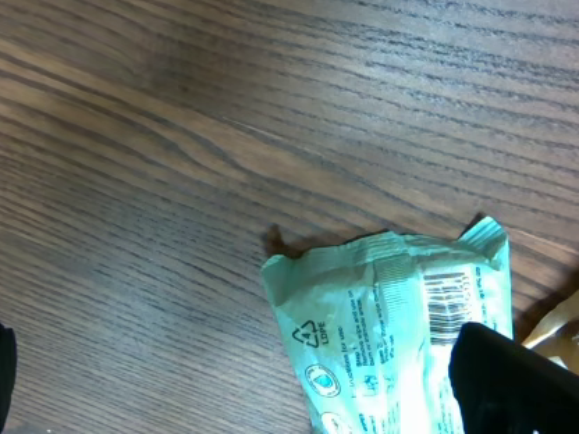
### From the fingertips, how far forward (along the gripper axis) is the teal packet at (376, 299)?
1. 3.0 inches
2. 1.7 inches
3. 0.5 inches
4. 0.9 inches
2. 1.7 inches

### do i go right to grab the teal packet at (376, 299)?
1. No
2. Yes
2. Yes

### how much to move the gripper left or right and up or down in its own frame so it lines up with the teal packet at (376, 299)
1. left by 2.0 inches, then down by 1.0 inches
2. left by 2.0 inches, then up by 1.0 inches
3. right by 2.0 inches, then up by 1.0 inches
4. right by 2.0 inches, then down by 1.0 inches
4. right by 2.0 inches, then down by 1.0 inches

